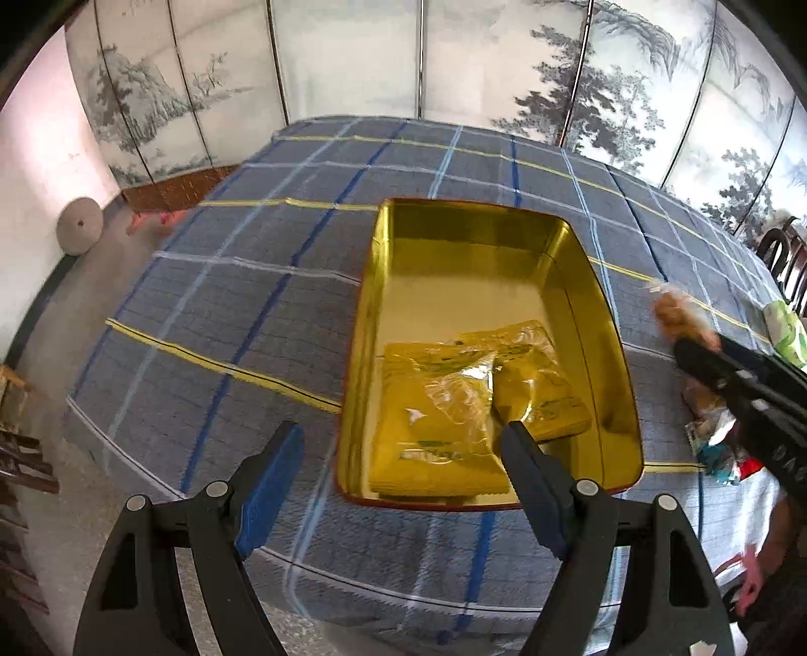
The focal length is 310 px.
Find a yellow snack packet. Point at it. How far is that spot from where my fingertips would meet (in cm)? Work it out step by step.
Where the fingertips would meet: at (401, 424), depth ≈ 13.1 cm
Yellow snack packet: at (433, 440), depth ≈ 15.3 cm
Ahead = object depth - fingertip depth = 15.3 - 13.1 = 2.2 cm
Right of the fingertips ≈ 1.6 cm
Down from the fingertips ≈ 1.5 cm
Straight-line distance = √(ahead² + right² + down²) = √(2.2² + 1.6² + 1.5²) = 3.1 cm
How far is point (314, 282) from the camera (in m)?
0.262
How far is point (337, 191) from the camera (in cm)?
34.5
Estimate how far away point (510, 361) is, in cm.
19.6
